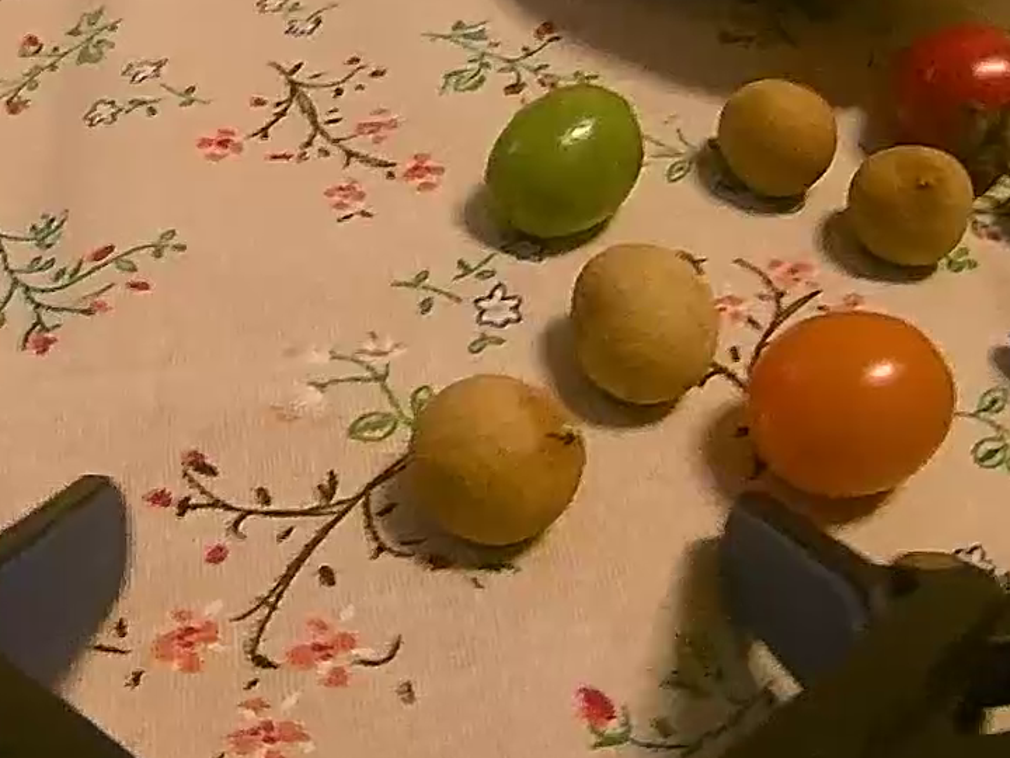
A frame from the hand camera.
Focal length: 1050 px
Q1. In a selfie-style mirrored version of this photo, is the orange tomato seen at x=849, y=402 on the left side?
A1. yes

Q2. Asked to hand over the right-hand one of the two as seen in the picture, which would you give, the orange tomato seen at x=849, y=402 or the green fruit seen at x=564, y=160?
A2. the orange tomato

Q3. If each object's y is its pixel distance from the top edge of the image, which is farther from zero, the green fruit seen at x=564, y=160 or the orange tomato seen at x=849, y=402?
A3. the orange tomato

